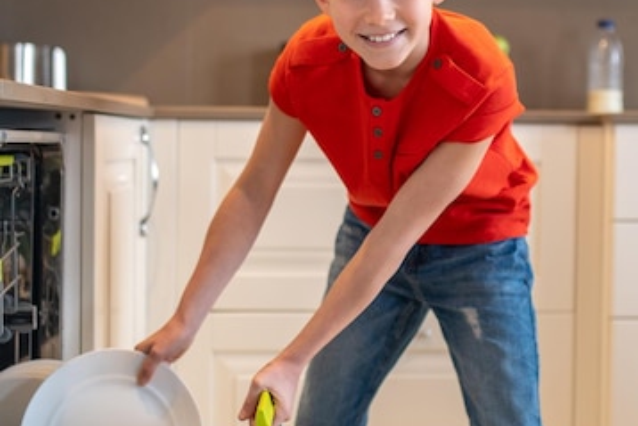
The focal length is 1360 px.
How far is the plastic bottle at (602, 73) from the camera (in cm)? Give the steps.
Endpoints: (605, 19), (605, 115)
Physical size ≈ 20.3 cm
Apparent size = 115 - 19 = 96 px
Distance = focal length × physical size / apparent size = 1360 × 20.3 / 96 = 287.6 cm
